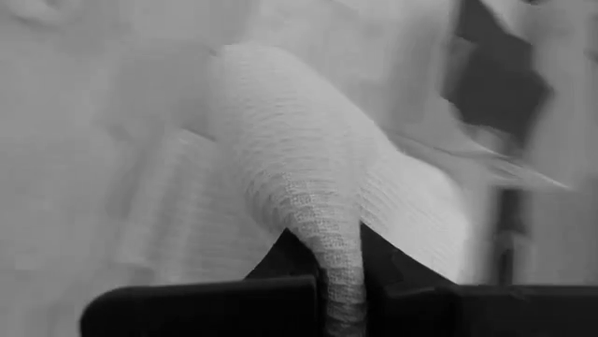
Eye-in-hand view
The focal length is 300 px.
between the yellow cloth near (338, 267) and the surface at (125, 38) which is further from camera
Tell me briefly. The surface at (125, 38) is farther.
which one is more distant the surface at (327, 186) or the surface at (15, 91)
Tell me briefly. The surface at (15, 91), I'd say.
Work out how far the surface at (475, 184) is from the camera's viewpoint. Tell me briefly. Maybe 32cm.
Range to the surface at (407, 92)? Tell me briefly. Depth: 31cm.
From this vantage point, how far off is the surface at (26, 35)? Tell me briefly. It's about 21cm away.
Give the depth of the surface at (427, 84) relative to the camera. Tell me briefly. 27cm from the camera.
